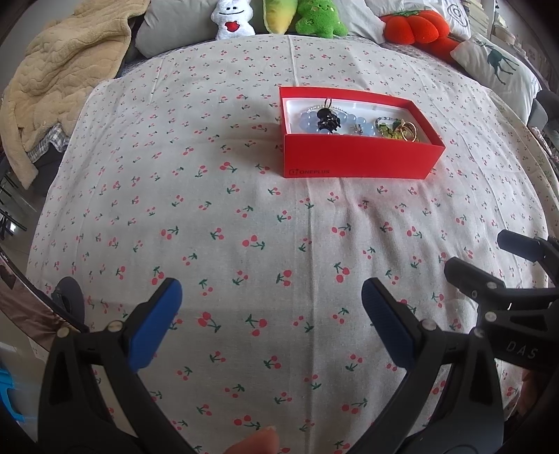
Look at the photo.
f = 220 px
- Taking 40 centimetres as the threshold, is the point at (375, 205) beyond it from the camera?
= No.
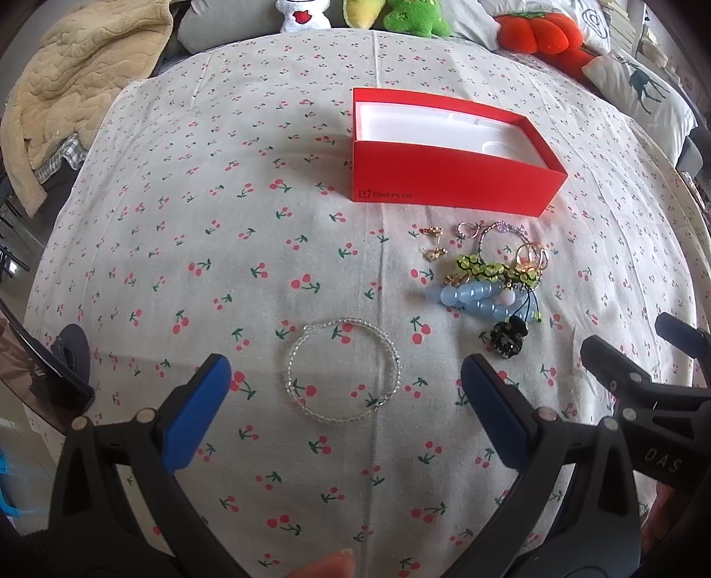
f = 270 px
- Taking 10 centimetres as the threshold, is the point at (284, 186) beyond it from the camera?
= Yes.
